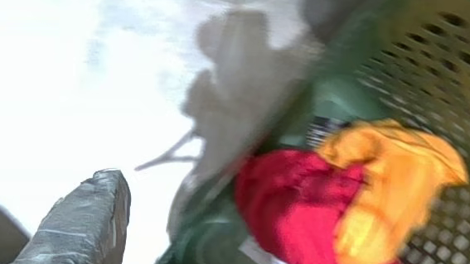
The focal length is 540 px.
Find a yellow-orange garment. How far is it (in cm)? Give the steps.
Pixel: (414, 163)
Endpoints: (384, 120), (406, 241)
Span in pixels = √((406 − 384)² + (241 − 120)²) = 123 px
Real span ≈ 14.4 cm
Distance from the camera = focal length × real span ÷ span in pixels = 540 × 14.4 ÷ 123 = 63.2 cm
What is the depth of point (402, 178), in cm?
60.3
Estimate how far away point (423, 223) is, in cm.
63.3
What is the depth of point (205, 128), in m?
0.677
